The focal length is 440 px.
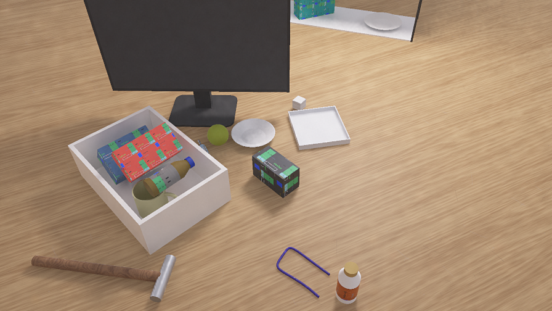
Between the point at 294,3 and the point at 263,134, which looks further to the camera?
the point at 294,3

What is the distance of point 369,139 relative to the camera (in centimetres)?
139.2

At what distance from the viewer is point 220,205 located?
47.01 inches

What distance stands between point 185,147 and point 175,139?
73 millimetres

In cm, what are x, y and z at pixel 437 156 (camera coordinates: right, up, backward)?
(49.1, -0.3, -133.2)

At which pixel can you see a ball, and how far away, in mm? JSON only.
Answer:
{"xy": [217, 134], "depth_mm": 1331}

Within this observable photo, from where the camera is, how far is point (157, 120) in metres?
1.31

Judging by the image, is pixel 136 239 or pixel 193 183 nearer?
pixel 136 239

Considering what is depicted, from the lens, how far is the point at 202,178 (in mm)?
1271

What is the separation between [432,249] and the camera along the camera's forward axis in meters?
1.09

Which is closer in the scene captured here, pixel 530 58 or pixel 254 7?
pixel 254 7

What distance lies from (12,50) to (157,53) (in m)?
0.88

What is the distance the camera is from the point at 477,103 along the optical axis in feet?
4.99

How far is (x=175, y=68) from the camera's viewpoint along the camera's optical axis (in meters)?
1.38

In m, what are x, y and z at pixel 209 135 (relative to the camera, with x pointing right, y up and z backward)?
(-0.205, 0.061, -1.341)

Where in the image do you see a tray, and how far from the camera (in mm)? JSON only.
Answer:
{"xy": [318, 128], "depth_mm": 1430}

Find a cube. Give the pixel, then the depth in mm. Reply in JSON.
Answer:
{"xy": [299, 103], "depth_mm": 1480}

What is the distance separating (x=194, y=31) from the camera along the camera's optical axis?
129.2 cm

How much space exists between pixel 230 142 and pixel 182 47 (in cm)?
32.4

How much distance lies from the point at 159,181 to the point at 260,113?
1.661ft
